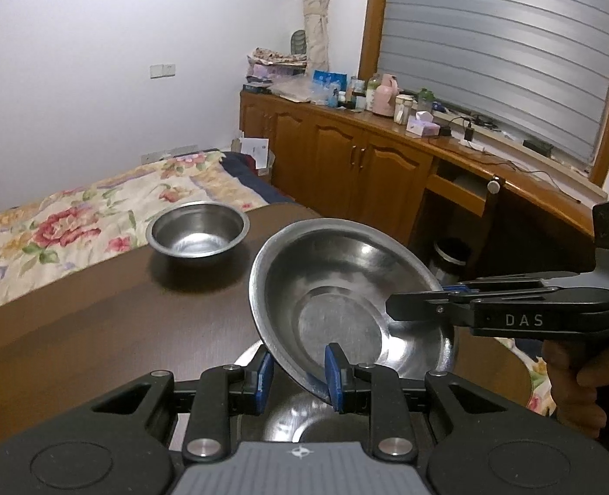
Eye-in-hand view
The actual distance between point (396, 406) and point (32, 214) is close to 54 in.
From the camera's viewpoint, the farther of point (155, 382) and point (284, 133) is point (284, 133).
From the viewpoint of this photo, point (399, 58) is 64 in away.
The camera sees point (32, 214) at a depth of 36 in.
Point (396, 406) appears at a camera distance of 3 in.
